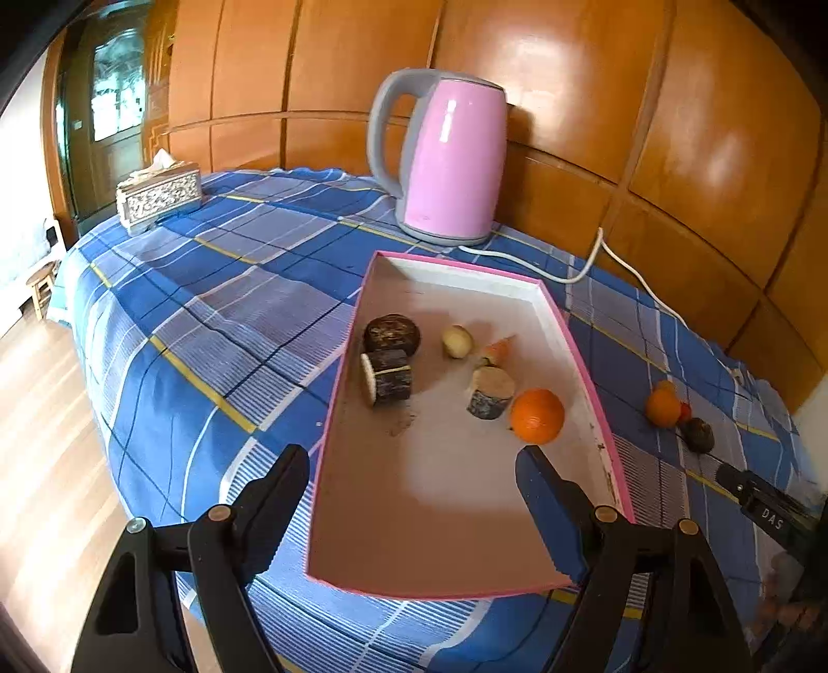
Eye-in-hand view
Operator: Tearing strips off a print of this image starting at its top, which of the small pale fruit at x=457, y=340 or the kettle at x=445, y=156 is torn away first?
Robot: the kettle
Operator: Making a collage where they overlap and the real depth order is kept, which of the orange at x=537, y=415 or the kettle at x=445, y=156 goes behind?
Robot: the kettle
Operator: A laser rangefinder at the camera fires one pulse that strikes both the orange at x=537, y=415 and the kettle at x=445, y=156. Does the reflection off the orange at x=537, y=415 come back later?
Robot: no
